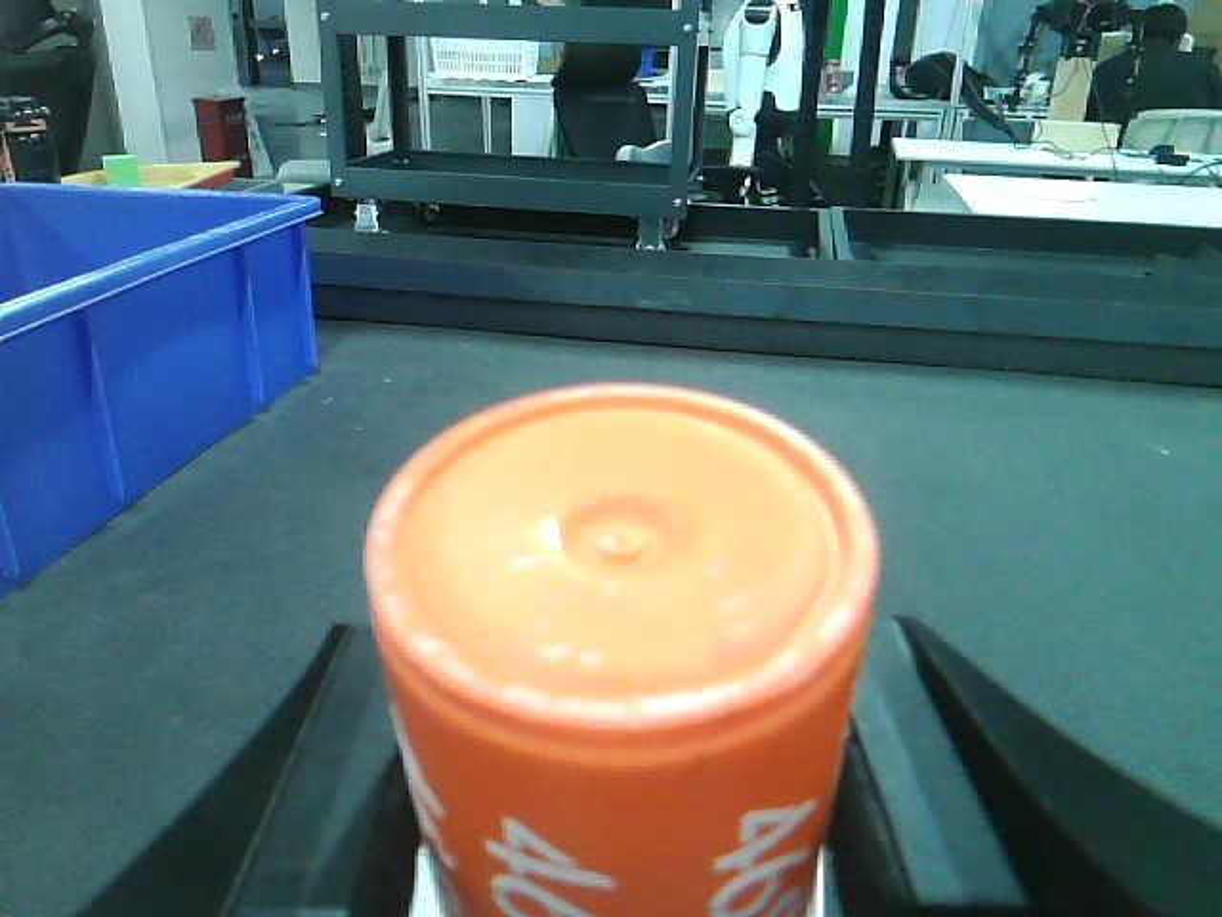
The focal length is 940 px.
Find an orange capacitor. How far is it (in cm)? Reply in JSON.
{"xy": [621, 612], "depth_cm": 8.2}
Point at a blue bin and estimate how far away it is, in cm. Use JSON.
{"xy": [115, 325], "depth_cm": 64.6}
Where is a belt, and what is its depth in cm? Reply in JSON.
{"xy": [1070, 497], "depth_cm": 73.1}
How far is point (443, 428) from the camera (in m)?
0.833
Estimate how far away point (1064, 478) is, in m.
0.762
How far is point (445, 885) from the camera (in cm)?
9.6
